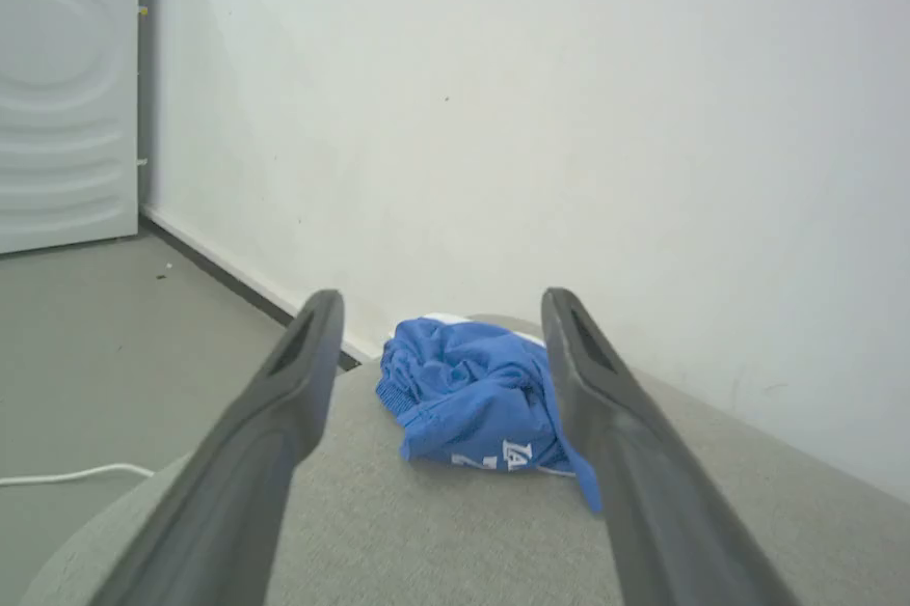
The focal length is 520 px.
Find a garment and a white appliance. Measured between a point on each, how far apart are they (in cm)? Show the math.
Garment: at (469, 394), depth ≈ 33.0 cm
White appliance: at (7, 58), depth ≈ 100.8 cm
Offset across the image ≈ 102.2 cm
Depth offset = 100.8 − 33.0 = 67.8 cm
Total distance = √(offset across the image² + depth offset²) = √(102.2² + 67.8²) = 122.6 cm
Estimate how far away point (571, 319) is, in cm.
9.5
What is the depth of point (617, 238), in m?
0.674
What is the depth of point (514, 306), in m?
0.783
